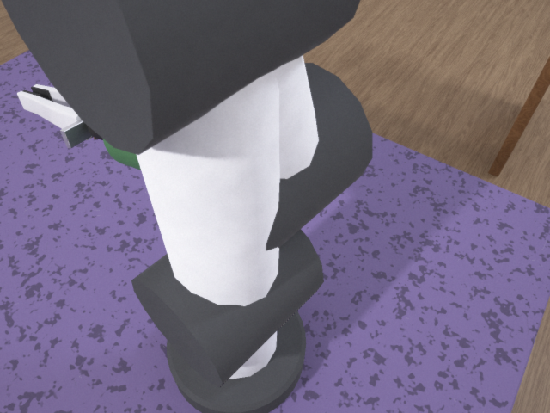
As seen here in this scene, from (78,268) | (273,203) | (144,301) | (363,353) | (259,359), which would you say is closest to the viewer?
(273,203)

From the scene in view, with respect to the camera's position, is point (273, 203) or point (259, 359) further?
point (259, 359)

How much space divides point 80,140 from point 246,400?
0.262 metres

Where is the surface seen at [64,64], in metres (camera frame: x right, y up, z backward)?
(-0.078, 0.053, -0.171)

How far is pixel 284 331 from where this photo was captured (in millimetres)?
436

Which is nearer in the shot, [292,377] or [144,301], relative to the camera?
[144,301]

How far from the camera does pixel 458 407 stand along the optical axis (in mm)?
427

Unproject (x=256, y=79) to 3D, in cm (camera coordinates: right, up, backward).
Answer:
(-0.7, 5.1, -18.4)

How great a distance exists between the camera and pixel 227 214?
23.3cm

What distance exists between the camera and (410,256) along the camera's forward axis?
533 millimetres

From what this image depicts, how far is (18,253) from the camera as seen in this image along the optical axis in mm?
530

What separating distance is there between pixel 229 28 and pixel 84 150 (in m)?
0.556

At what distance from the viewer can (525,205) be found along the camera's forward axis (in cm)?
58.5

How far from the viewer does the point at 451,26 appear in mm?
2091

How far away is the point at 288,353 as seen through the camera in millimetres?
422

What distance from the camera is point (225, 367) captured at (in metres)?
0.307

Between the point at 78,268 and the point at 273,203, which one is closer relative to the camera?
the point at 273,203

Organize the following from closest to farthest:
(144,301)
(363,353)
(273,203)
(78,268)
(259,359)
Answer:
(273,203)
(144,301)
(259,359)
(363,353)
(78,268)

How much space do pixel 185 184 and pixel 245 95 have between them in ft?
0.177

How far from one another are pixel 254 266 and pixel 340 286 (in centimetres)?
24.6

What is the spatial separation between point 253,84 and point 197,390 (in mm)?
305

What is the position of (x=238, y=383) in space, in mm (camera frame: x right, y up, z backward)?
(-32, -155, -405)

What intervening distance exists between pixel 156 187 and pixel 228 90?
8.2 centimetres
